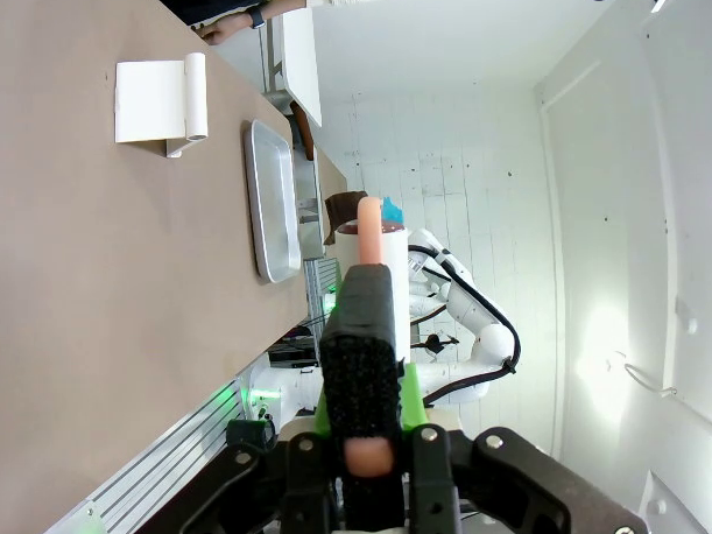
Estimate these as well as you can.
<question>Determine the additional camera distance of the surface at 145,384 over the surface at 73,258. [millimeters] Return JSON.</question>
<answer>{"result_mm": 95}</answer>
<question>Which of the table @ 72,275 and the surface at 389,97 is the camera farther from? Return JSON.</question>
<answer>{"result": "surface at 389,97"}</answer>
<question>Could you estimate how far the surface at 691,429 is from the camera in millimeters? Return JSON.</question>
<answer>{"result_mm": 1647}</answer>
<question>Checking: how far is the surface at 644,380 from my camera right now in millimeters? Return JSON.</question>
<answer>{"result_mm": 2205}</answer>
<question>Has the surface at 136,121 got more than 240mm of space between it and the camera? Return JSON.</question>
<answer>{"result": true}</answer>
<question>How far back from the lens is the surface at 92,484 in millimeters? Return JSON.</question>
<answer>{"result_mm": 316}</answer>
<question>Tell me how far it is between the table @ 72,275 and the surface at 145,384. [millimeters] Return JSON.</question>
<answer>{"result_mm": 164}</answer>
